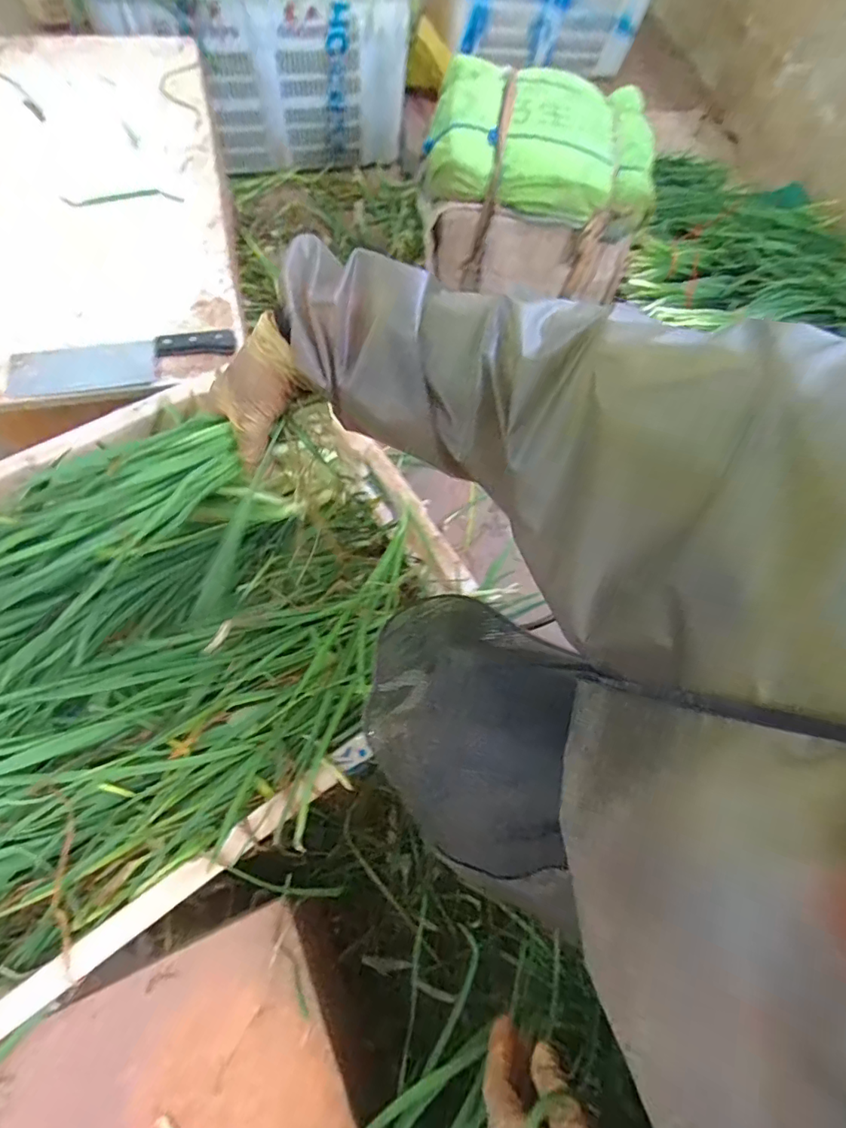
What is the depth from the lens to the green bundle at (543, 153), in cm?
82.8
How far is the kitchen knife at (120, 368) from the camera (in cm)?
63.9
